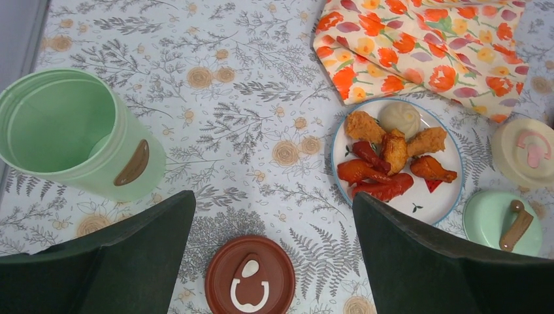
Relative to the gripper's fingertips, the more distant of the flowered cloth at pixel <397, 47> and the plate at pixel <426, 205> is the flowered cloth.
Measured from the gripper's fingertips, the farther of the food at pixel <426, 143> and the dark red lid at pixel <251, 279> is the food.
